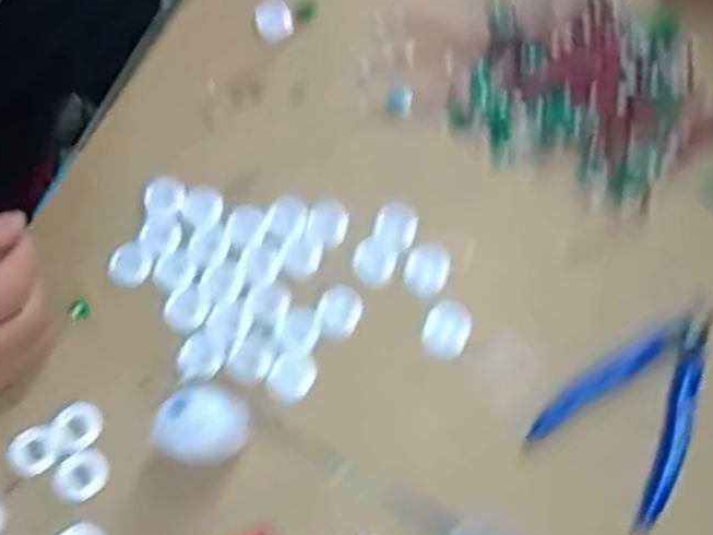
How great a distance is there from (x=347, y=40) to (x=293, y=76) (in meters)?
0.04

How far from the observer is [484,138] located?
49.2cm

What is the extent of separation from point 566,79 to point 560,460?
21.8 cm

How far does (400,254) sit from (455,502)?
133mm

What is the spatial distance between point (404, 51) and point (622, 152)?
139 mm

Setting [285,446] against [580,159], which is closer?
[285,446]

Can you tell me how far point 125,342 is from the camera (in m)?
0.45

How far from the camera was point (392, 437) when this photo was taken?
43.3cm

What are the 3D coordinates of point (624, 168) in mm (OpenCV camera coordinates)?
(152, -57, 491)

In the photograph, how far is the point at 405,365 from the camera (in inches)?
17.57

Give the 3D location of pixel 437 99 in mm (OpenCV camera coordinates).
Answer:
(47, -99, 491)

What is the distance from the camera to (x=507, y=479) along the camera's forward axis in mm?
425

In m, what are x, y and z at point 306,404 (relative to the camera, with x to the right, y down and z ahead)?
(-0.027, 0.071, 0.436)

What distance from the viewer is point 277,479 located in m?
0.43

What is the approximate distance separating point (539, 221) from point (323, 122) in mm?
139

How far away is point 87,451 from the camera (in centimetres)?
42.1

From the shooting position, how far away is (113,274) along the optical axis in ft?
1.49

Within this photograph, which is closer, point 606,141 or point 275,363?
point 275,363

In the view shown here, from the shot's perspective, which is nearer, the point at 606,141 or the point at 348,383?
the point at 348,383

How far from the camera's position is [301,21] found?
0.52m

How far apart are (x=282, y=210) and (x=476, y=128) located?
0.12m
